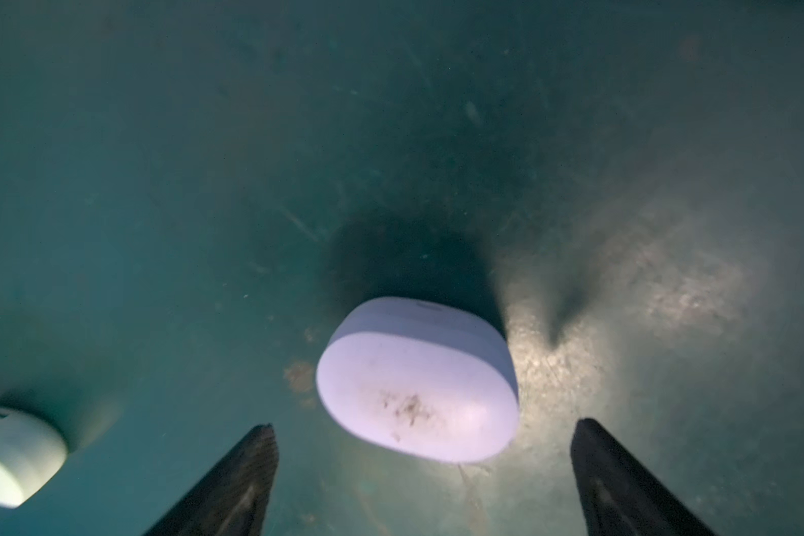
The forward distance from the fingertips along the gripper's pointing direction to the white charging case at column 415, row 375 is 5 mm.
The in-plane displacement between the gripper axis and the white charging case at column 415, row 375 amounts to 2 mm right and 17 mm up.
